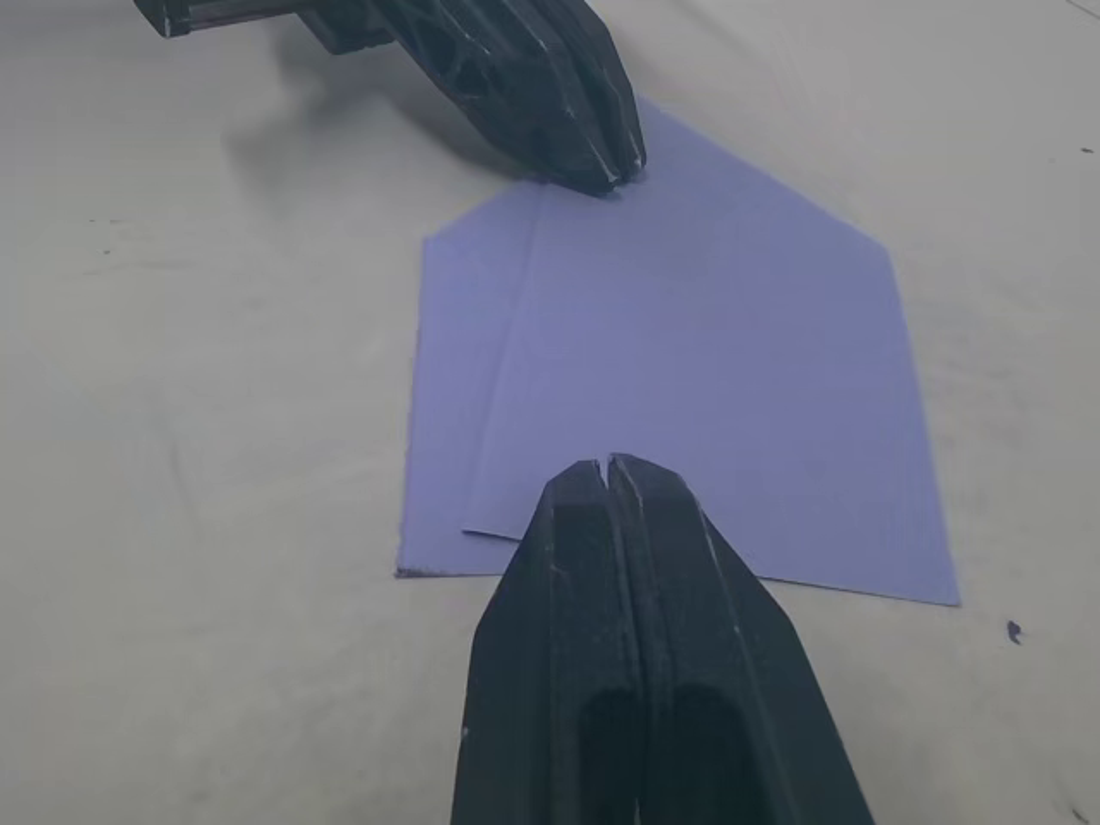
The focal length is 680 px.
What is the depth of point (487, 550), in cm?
9.8
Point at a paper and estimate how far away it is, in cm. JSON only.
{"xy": [708, 327], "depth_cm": 12.8}
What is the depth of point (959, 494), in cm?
11.9
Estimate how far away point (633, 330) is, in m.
0.125
